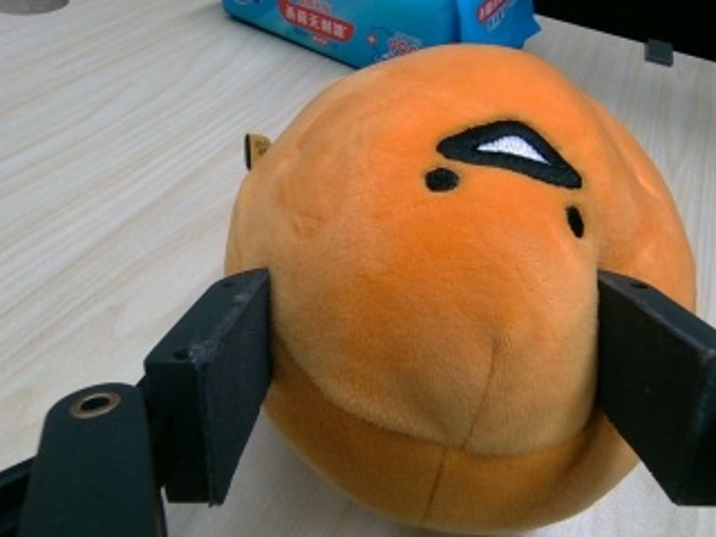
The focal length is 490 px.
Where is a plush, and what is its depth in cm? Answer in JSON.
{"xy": [453, 186], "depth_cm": 8.0}
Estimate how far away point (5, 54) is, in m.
0.294
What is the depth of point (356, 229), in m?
0.079
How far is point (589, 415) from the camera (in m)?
0.083
